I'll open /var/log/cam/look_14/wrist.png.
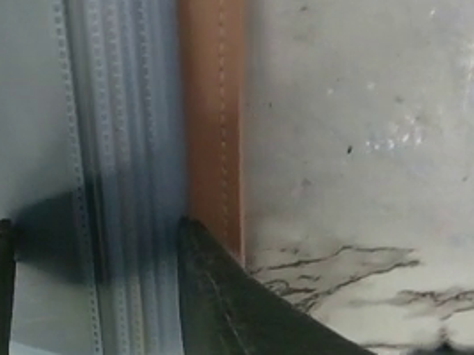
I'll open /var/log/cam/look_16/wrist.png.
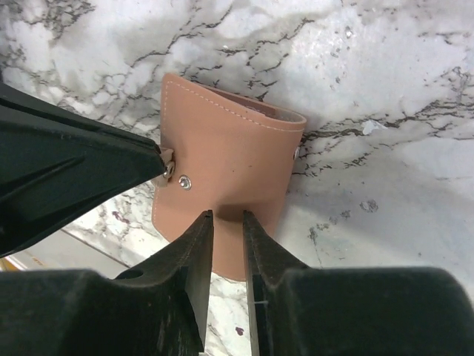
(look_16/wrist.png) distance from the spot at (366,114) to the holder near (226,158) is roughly 6.4cm
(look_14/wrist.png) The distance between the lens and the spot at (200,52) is 13.8cm.
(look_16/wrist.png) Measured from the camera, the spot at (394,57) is 10.9cm away.
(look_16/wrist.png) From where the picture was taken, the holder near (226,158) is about 13.5cm away.
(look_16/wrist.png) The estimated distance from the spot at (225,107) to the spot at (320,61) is 4.5cm.
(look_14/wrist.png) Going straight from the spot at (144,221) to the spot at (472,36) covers 7.3cm.
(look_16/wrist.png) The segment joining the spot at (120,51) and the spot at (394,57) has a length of 16.4cm.
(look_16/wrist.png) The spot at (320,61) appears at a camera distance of 12.5cm.
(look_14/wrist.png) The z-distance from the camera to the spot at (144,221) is 14.3cm.
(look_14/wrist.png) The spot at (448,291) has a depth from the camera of 16.2cm.
